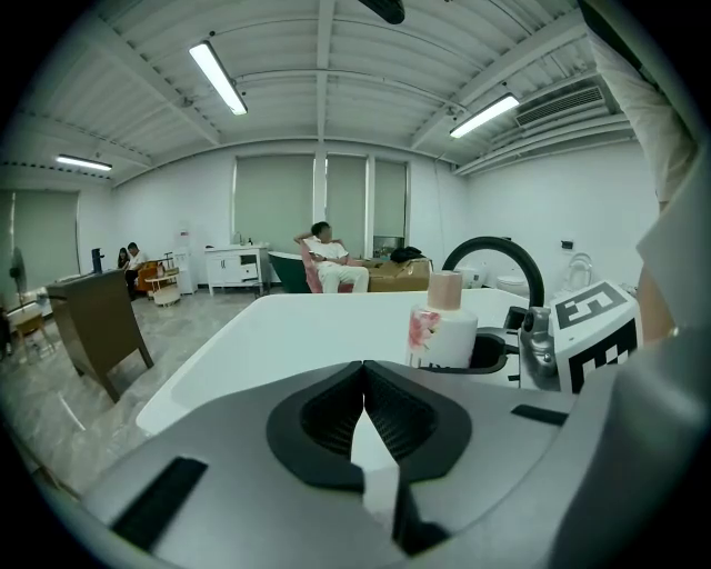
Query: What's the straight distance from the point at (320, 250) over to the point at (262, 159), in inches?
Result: Roughly 92.8 inches.
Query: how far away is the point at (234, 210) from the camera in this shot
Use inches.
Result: Roughly 99.5 inches.
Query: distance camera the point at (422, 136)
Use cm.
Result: Roughly 217.5 centimeters.
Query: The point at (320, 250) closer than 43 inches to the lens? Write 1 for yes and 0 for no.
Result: 0
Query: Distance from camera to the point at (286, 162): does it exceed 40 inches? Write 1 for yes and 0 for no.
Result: 1
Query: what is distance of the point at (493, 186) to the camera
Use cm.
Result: Roughly 258.6 centimeters.
